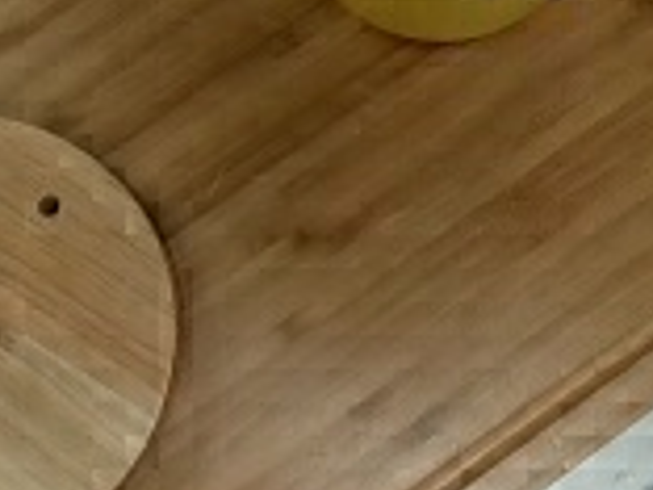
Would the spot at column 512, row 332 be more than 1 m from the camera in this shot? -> no
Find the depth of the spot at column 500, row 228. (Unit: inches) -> about 16.9 in
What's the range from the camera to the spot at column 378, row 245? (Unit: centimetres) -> about 42.8 cm
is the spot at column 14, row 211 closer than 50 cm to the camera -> yes
